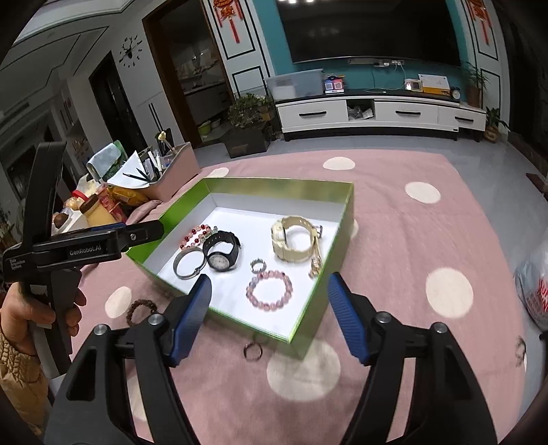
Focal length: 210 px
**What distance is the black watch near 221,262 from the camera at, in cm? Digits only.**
27.9

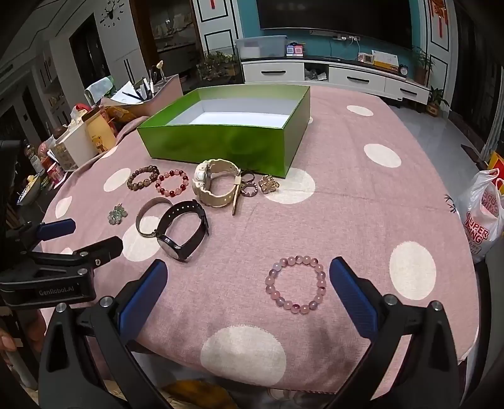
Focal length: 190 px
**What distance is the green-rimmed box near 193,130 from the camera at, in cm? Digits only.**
25.1

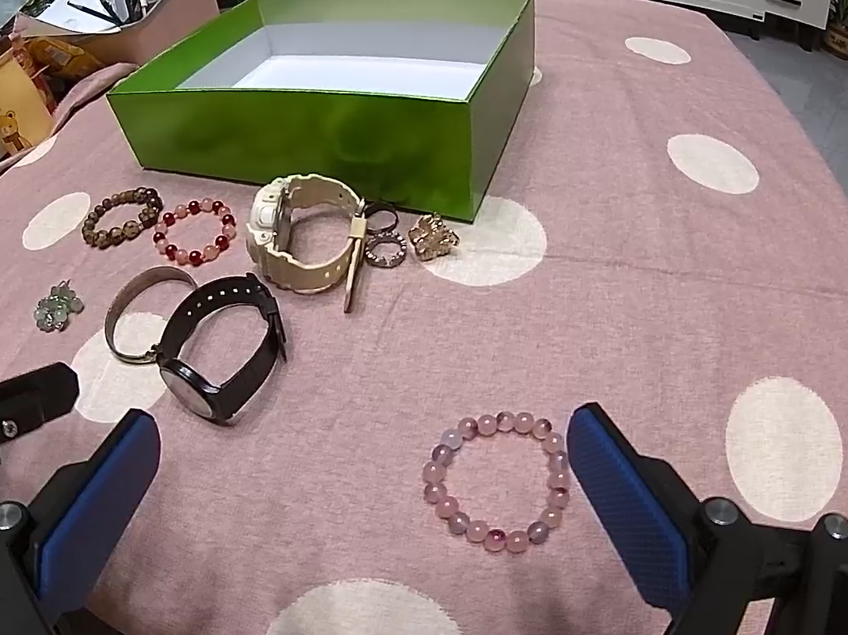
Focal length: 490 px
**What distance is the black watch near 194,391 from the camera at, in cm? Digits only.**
18.3

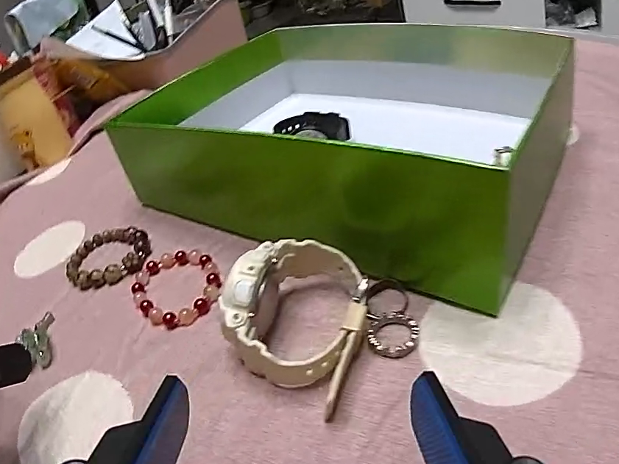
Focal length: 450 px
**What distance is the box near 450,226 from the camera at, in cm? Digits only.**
16.9

